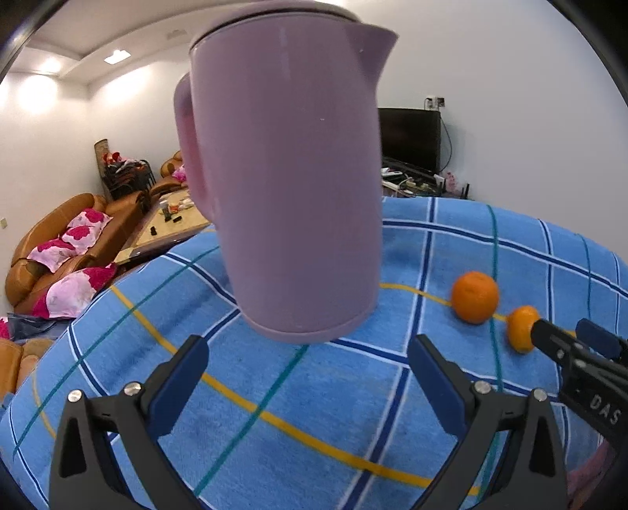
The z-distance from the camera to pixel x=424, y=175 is 55 inches.
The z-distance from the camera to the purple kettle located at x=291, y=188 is 5 inches.
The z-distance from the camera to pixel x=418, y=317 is 7 inches.
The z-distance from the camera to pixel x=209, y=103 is 4 inches.
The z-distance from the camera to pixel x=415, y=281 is 9 inches.
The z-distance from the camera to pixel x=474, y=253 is 8 inches.
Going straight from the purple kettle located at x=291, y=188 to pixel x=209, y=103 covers 3 inches.
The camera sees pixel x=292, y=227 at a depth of 5 inches.
